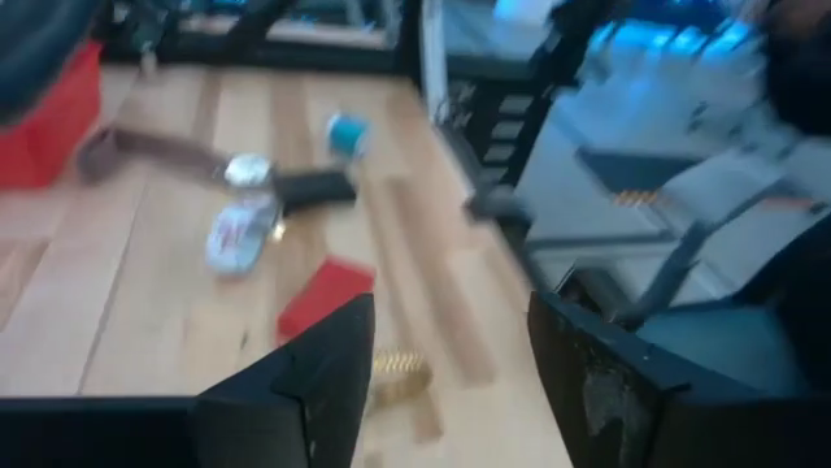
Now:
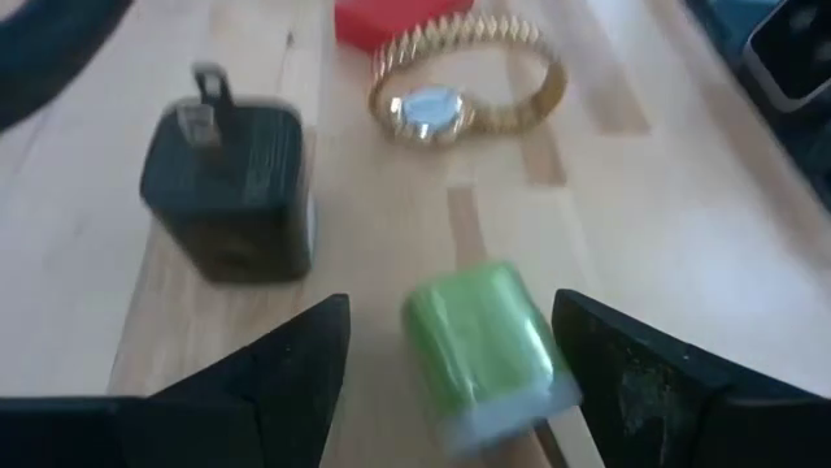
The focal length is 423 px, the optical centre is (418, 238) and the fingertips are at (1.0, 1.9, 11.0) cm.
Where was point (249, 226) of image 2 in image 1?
out of view
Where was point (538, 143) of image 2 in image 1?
[422, 404]
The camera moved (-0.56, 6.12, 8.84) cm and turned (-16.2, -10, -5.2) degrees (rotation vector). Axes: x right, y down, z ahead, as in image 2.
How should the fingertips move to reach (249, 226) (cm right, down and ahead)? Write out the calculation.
In image 1: out of view, so can't triangulate
Estimated depth ≈ 9.1 cm
Right of the camera = (x - centre x) * depth / focal length = (249 - 418) * 9.1 / 423 = -3.6 cm
Down from the camera = (y - centre y) * depth / focal length = (226 - 238) * 9.1 / 423 = -0.3 cm
Offset = (right, down, depth) - fingertips = (-3.6, -0.3, 9.1) - (1.0, 1.9, 11.0) = (-4.6, -2.2, -1.9) cm
Would closing now pinch that exact spot? no
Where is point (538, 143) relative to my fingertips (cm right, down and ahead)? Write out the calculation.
In image 1: (422, 404)
Lens distortion: small
With the camera's turn undone = (422, 404) rotated by (16.2, 10, 5.2) degrees = (485, 281)
Parallax in y = 281 - 143 = 138 px
Pixels from centre = 281 - 238 = 43 px
Depth = (focal length * move down - pixels from centre * move ahead) / parallax = (423 * 6.12 - 43 * 8.84) / 138 = (2588.76 - 380.12) / 138 = 2208.64 / 138 = 16.0 cm
Right of the camera = (x - centre x) * depth / focal length = (538 - 418) * 16.0 / 423 = 4.5 cm
Down from the camera = (y - centre y) * depth / focal length = (143 - 238) * 16.0 / 423 = -3.6 cm
Offset = (right, down, depth) - fingertips = (4.5, -3.6, 16.0) - (1.0, 1.9, 11.0) = (3.5, -5.5, 5.0) cm
Would closing now pinch that exact spot? no
